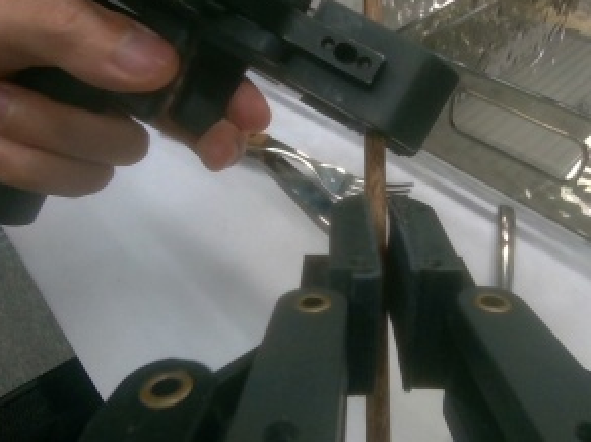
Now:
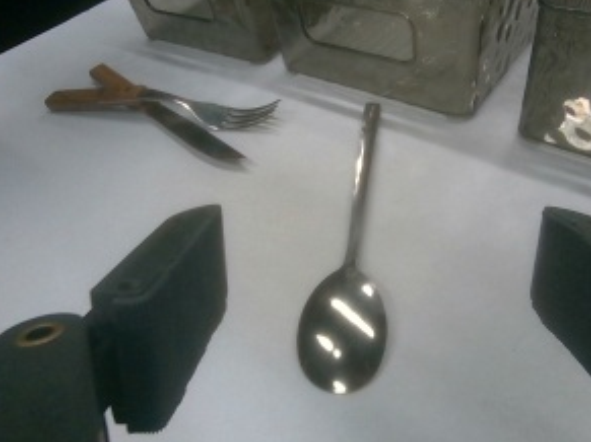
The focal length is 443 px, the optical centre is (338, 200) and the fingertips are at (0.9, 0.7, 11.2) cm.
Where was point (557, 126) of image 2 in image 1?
out of view
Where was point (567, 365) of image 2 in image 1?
out of view
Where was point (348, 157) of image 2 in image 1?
[483, 264]
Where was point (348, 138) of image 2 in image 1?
[481, 242]
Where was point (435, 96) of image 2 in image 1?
[579, 217]
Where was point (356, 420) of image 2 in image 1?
out of view
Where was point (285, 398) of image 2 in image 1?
out of view
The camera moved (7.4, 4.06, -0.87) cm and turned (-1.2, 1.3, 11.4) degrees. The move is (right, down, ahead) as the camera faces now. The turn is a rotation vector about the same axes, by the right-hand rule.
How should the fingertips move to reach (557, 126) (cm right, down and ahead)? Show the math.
In image 1: out of view, so can't triangulate
Depth: about 22.6 cm
Right of the camera = (x - centre x) * depth / focal length = (557 - 338) * 22.6 / 443 = 11.2 cm
Down from the camera = (y - centre y) * depth / focal length = (126 - 200) * 22.6 / 443 = -3.8 cm
Offset = (right, down, depth) - fingertips = (11.2, -3.8, 22.6) - (0.9, 0.7, 11.2) = (10.3, -4.5, 11.4) cm
Between the fingers? no
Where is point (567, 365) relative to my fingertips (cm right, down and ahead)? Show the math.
In image 1: out of view, so can't triangulate
Depth: about 16.3 cm
Right of the camera = (x - centre x) * depth / focal length = (567 - 338) * 16.3 / 443 = 8.4 cm
Down from the camera = (y - centre y) * depth / focal length = (365 - 200) * 16.3 / 443 = 6.1 cm
Offset = (right, down, depth) - fingertips = (8.4, 6.1, 16.3) - (0.9, 0.7, 11.2) = (7.5, 5.4, 5.1) cm
Between the fingers? no
